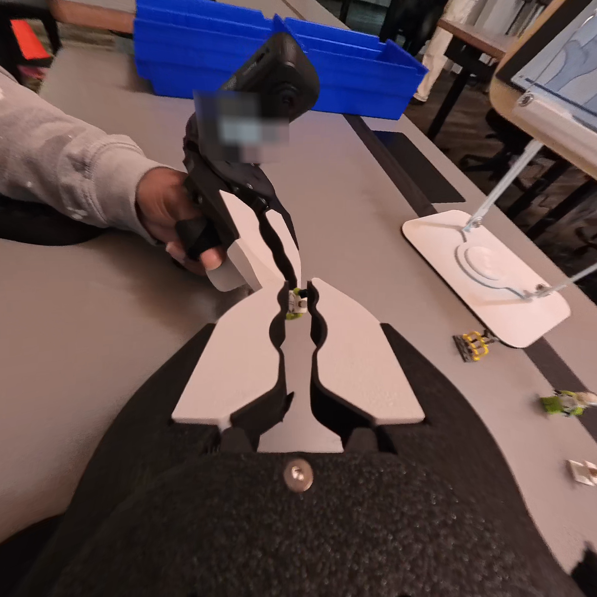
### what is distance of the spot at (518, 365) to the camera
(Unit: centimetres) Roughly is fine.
29 centimetres

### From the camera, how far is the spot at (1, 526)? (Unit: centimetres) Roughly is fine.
15 centimetres

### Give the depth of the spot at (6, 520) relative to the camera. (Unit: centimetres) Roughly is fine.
15 centimetres

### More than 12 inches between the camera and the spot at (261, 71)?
nope

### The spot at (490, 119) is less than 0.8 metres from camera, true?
nope

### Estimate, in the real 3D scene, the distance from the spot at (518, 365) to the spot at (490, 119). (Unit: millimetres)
2364 millimetres

